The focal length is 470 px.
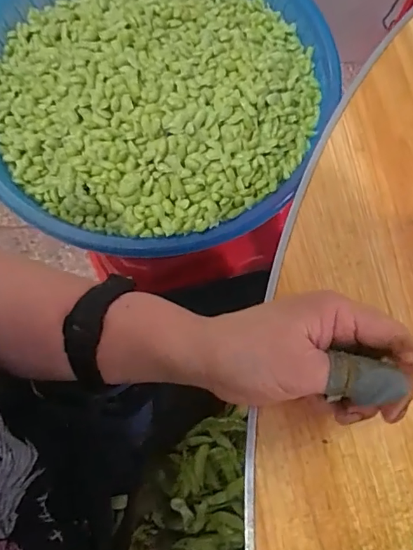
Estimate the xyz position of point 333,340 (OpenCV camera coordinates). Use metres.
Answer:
(0.071, 0.036, 0.251)

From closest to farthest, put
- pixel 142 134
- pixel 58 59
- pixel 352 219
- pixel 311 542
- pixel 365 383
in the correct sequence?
1. pixel 365 383
2. pixel 311 542
3. pixel 352 219
4. pixel 142 134
5. pixel 58 59

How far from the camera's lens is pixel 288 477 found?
28.8cm

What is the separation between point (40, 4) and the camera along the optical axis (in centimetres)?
59.7

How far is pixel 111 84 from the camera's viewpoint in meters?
0.482

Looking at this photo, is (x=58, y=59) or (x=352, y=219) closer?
(x=352, y=219)

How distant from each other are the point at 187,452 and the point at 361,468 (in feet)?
0.935

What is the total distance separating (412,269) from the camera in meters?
0.321

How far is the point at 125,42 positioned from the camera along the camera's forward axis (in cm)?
49.4

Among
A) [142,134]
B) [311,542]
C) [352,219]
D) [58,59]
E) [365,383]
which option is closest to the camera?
[365,383]

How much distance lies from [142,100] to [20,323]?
0.857ft

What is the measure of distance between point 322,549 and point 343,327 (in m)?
0.141

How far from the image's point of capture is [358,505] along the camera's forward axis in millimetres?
278

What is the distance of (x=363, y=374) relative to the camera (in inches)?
9.44

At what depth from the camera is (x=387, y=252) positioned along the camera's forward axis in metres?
0.326

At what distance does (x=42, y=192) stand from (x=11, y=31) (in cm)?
20.0

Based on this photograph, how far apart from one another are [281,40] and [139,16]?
0.165 m

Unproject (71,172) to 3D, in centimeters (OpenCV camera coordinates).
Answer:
(-13.1, -10.1, 48.8)

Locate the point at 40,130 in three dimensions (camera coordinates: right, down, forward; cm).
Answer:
(-17.1, -15.1, 52.1)

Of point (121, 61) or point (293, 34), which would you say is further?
point (293, 34)

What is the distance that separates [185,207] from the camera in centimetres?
47.6

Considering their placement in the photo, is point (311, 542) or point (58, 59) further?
point (58, 59)

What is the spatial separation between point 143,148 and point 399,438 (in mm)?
349
